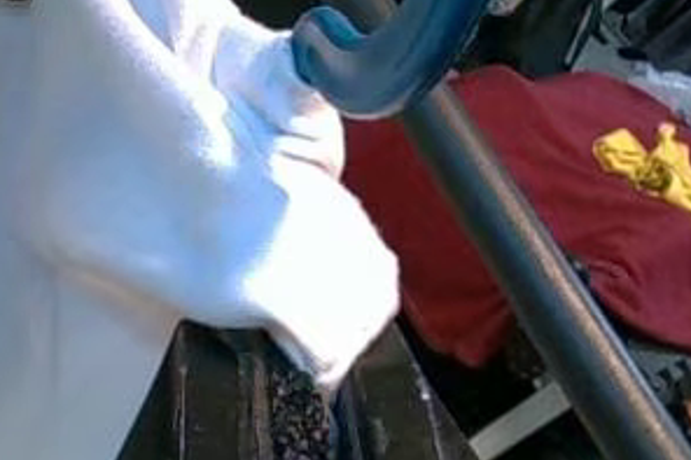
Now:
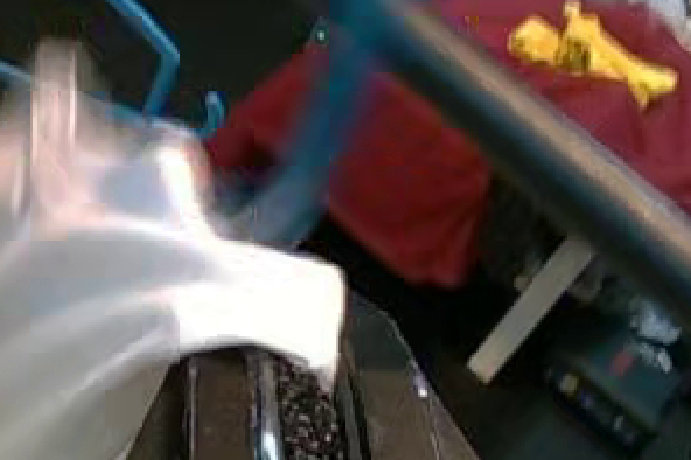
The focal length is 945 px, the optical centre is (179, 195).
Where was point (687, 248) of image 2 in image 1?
[685, 456]
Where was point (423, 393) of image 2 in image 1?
on the gripper
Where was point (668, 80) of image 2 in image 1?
out of view
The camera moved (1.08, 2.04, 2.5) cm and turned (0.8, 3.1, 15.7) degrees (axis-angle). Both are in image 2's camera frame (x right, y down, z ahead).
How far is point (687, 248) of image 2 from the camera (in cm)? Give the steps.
Same point in image 1: (685, 456)
Lens distortion: small
With the camera's turn undone = (685, 456) rotated by (-0.8, -3.1, -15.7) degrees = (674, 326)
Parallax in y = 326 − 248 = 78 px
Pixels from centre = 326 − 195 = 131 px
Depth = (focal length × move down − pixels from centre × move ahead) ÷ parallax = (945 × 2.04 − 131 × 2.5) ÷ 78 = (1927.8 − 327.5) ÷ 78 = 1600.3 ÷ 78 = 20.5 cm
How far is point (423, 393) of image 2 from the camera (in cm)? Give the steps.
Same point in image 1: it moves with the camera, so can't triangulate
Depth by eye ≈ 7.9 cm
